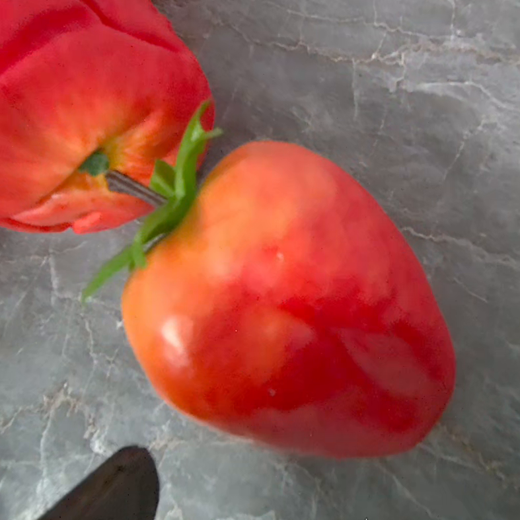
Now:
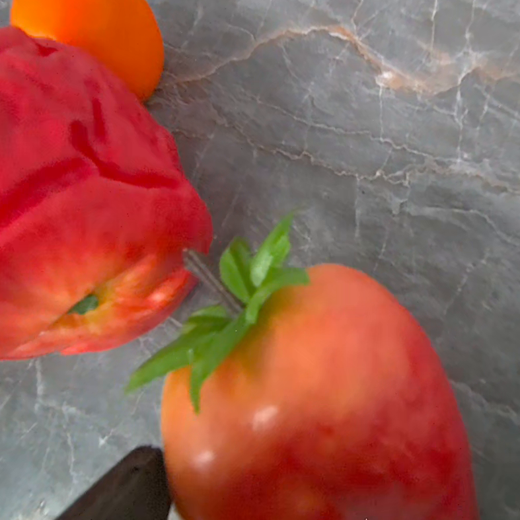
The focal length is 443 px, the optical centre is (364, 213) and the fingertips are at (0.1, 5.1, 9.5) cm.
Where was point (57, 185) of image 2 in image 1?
[63, 30]
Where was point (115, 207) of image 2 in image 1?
[120, 54]
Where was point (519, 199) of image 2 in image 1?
[513, 68]
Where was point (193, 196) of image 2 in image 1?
[195, 62]
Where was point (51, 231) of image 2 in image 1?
[61, 70]
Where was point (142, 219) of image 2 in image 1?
[147, 71]
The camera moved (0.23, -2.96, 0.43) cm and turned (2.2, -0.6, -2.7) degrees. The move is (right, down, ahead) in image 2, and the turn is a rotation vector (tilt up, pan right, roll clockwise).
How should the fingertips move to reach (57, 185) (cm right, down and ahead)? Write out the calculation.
Same point in image 1: (63, 30)
Lens distortion: small
With the camera's turn undone = (63, 30) rotated by (-2.2, 0.6, 2.7) degrees = (83, 37)
Parallax in y = 37 − 185 = -148 px
Pixels from centre = 37 − 213 = -176 px
Depth = (focal length × move down − pixels from centre × move ahead) / parallax = (443 × (-2.96) − (-176) × 0.43) / (-148) = (-1311.28 − (-75.68)) / (-148) = -1235.6 / (-148) = 8.3 cm
Right of the camera = (x − centre x) × depth / focal length = (57 − 364) × 8.3 / 443 = -5.8 cm
Down from the camera = (y − centre y) × depth / focal length = (185 − 213) × 8.3 / 443 = -0.5 cm
From the fingertips = (right, down, depth) − fingertips = (-5.8, -0.5, 8.3) − (0.1, 5.1, 9.5) = (-5.9, -5.6, -1.2) cm
Is that point where the fingertips would close? no
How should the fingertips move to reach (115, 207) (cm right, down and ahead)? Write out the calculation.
Same point in image 1: (120, 54)
Lens distortion: small
With the camera's turn undone = (120, 54) rotated by (-2.2, 0.6, 2.7) degrees = (136, 63)
Parallax in y = 63 − 207 = -144 px
Pixels from centre = 63 − 213 = -150 px
Depth = (focal length × move down − pixels from centre × move ahead) / parallax = (443 × (-2.96) − (-150) × 0.43) / (-144) = (-1311.28 − (-64.5)) / (-144) = -1246.78 / (-144) = 8.7 cm
Right of the camera = (x − centre x) × depth / focal length = (115 − 364) × 8.7 / 443 = -4.9 cm
Down from the camera = (y − centre y) × depth / focal length = (207 − 213) × 8.7 / 443 = -0.1 cm
From the fingertips = (right, down, depth) − fingertips = (-4.9, -0.1, 8.7) − (0.1, 5.1, 9.5) = (-5.0, -5.2, -0.8) cm
Is that point where the fingertips would close? no
